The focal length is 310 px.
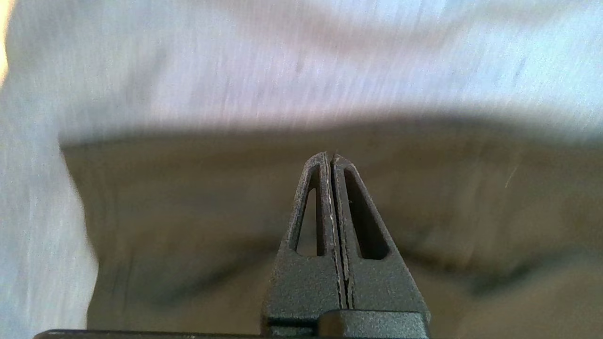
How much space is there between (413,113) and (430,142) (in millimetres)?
22

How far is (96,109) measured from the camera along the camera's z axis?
17.0cm

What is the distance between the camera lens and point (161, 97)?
17.4 cm

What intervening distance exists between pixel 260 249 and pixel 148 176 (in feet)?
0.26

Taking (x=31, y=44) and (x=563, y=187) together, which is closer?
(x=31, y=44)

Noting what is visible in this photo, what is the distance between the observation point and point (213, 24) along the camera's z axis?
172 mm

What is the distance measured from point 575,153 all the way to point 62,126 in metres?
0.32

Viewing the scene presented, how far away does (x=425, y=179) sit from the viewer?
19.9 centimetres

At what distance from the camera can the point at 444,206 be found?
0.20m

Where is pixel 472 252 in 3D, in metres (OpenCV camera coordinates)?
(0.112, 0.052, 0.200)

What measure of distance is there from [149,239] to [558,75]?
28.5 centimetres

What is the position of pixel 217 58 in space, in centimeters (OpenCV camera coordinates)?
(-4.8, -6.6, 17.5)

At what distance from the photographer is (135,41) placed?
167 mm

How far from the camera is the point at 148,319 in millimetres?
180

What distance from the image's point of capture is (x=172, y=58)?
0.563 ft

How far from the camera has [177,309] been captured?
0.598 feet

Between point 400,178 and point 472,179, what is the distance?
5.1 cm

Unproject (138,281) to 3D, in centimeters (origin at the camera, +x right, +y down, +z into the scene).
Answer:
(-9.7, 6.4, 18.1)

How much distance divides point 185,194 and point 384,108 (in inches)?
5.18

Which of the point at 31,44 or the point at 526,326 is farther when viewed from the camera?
the point at 526,326
